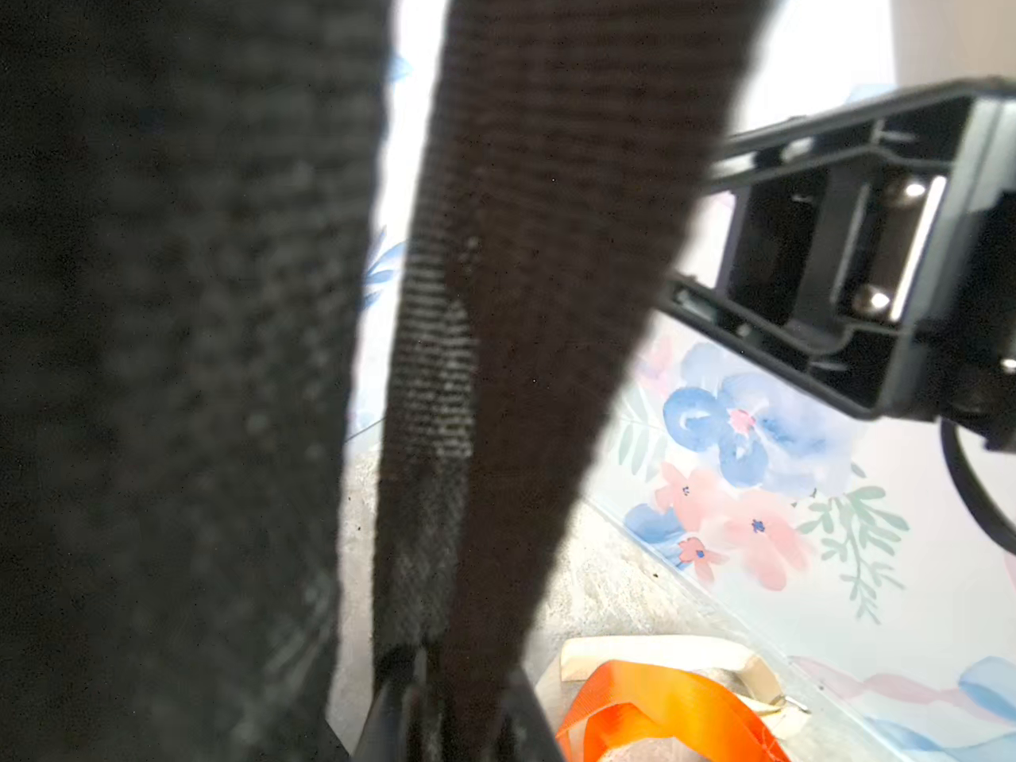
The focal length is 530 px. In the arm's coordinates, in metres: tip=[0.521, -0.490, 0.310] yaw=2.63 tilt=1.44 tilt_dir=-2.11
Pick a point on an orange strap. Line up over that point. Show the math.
Orange strap: at (636, 702)
Spot straight below the gripper: (459, 667)
Error right in the image ≈ 0.168 m
Error up in the image ≈ 0.111 m, ignoring height (the point only appears below the landing spot because of the viewpoint)
Image right, in the arm's axes = (cos(yaw), sin(yaw)) = (cos(2.63), sin(2.63)) = (-0.872, 0.490)
Image up, in the arm's axes = (-sin(yaw), cos(yaw)) = (-0.490, -0.872)
Move = error right × image right + error up × image up = 0.168 × (-0.872, 0.490) + 0.111 × (-0.490, -0.872) = (-0.201, -0.014) m
New position = tip + move = (0.521, -0.490) + (-0.201, -0.014) = (0.320, -0.504) m
Length of the move = √((-0.201)² + (-0.014)²) = 0.201 m
Lined up already (within 0.02 m)? 0.201 ≥ 0.02, so no
